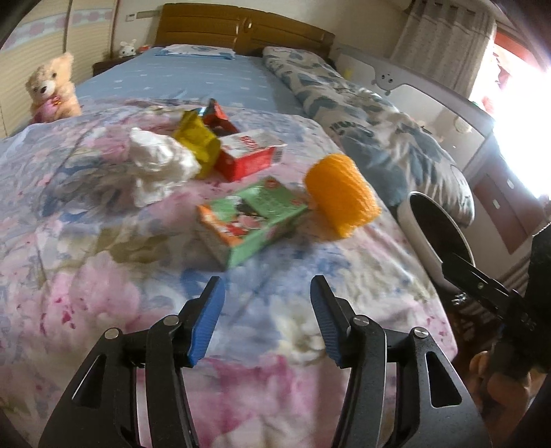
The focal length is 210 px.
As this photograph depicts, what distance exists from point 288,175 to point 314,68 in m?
1.59

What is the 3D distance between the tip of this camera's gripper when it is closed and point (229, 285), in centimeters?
3.5

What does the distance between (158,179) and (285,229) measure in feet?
0.40

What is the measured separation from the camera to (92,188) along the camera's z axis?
0.17m

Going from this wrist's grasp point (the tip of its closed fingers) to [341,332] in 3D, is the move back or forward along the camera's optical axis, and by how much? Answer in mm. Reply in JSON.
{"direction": "back", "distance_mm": 61}

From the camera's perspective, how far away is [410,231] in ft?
0.83

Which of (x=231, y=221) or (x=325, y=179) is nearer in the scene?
(x=231, y=221)

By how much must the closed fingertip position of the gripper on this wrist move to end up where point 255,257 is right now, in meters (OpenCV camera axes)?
(-0.008, -0.009, 0.043)

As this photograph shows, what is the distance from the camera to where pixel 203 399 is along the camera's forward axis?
9.5 cm

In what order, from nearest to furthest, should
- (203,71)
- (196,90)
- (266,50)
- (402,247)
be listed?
(402,247) < (196,90) < (203,71) < (266,50)

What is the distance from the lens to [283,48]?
4.857 ft

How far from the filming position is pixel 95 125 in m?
0.25

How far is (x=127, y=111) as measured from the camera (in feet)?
0.96

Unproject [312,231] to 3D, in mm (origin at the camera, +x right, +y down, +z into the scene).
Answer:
(47, 5, 207)

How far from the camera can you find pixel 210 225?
0.483ft

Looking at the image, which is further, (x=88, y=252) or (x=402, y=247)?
(x=402, y=247)

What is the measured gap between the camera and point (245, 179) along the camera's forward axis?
235 mm

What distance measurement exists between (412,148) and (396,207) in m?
0.25

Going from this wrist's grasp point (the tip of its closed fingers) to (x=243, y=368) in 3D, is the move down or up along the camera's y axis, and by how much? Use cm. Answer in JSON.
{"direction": "down", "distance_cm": 5.7}

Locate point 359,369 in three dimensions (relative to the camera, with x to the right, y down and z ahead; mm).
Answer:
(29, 44, 50)

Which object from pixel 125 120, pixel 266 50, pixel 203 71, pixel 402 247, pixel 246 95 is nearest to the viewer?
pixel 402 247

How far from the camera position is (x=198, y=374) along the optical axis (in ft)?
0.34

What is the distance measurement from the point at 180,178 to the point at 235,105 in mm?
554

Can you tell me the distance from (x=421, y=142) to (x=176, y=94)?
0.81m

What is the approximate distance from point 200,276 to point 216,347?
0.05 metres

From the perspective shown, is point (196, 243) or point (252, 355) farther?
point (196, 243)

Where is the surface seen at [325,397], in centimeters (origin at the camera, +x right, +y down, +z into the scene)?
(4.2, 11.9, 10.9)
